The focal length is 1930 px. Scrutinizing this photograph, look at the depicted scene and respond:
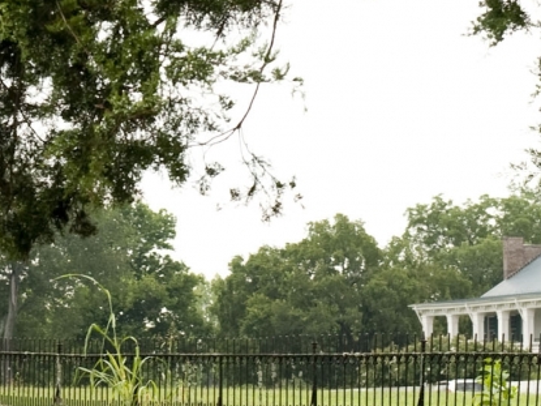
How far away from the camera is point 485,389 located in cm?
2182

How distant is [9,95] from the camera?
11.6m

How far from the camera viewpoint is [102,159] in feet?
33.2

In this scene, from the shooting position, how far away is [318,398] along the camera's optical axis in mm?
23998

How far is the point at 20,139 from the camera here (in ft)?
38.9

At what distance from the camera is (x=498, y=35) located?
476 inches

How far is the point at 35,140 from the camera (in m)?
11.9

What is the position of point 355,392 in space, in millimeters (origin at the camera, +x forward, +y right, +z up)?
(23817, 1018, -2303)

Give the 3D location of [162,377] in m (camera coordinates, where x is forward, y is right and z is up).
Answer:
(26.01, -1.46, -2.35)

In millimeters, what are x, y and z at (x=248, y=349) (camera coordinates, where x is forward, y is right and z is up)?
(25988, -307, -1954)

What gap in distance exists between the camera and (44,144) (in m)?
11.7

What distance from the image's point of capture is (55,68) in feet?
33.8
